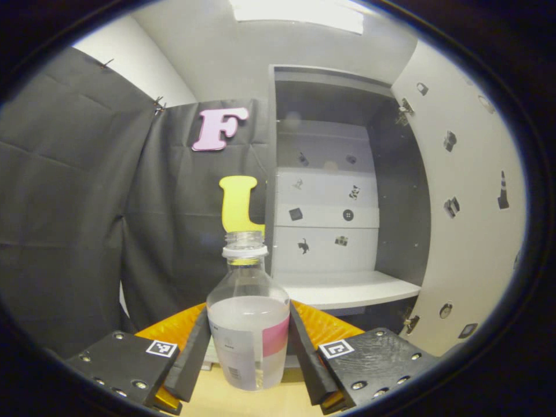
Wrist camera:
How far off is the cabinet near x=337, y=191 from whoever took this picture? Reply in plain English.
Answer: The cabinet near x=337, y=191 has a depth from the camera of 63.0 centimeters.
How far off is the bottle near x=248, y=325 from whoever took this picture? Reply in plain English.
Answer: The bottle near x=248, y=325 has a depth from the camera of 9.0 centimeters.
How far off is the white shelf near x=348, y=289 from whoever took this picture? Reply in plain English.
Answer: The white shelf near x=348, y=289 has a depth from the camera of 39.0 centimeters.
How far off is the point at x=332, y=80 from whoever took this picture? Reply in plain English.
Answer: The point at x=332, y=80 has a depth from the camera of 38.4 centimeters.
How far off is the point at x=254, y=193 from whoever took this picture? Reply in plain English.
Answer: The point at x=254, y=193 has a depth from the camera of 78.8 centimeters.
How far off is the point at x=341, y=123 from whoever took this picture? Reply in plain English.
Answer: The point at x=341, y=123 has a depth from the camera of 68.1 centimeters.
